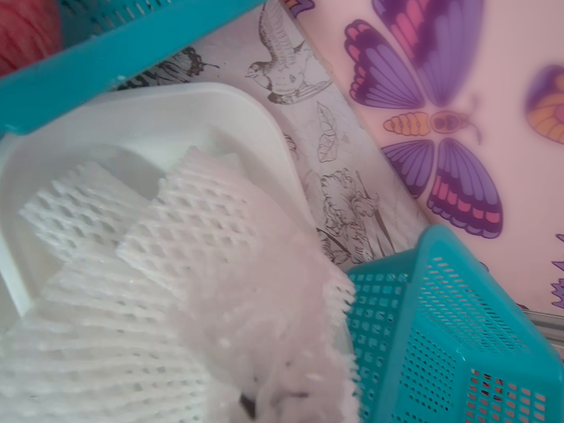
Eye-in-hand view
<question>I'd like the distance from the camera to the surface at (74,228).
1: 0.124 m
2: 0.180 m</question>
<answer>1</answer>
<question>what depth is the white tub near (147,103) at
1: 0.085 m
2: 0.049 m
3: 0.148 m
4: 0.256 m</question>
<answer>3</answer>
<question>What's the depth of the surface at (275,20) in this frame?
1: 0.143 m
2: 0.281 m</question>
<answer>2</answer>
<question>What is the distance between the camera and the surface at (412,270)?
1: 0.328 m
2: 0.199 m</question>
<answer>2</answer>
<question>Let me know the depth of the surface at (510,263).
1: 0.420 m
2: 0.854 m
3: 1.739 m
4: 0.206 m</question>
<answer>1</answer>
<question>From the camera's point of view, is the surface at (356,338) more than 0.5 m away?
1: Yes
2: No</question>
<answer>2</answer>
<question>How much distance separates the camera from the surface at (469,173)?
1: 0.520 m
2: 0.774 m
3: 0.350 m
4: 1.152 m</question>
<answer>3</answer>
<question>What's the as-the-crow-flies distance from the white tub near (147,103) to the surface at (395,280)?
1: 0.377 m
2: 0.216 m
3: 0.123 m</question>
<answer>2</answer>
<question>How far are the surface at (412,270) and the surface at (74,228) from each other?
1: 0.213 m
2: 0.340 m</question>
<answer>1</answer>
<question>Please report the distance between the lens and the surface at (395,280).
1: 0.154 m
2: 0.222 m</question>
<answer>2</answer>
